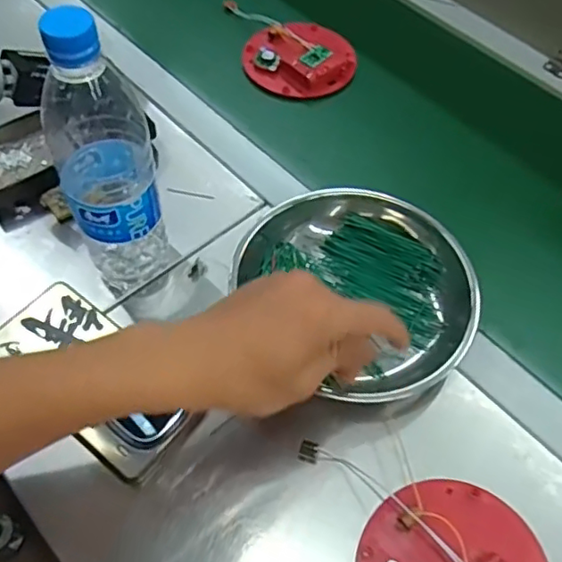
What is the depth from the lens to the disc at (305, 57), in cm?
65.8
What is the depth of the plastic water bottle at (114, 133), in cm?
41.8
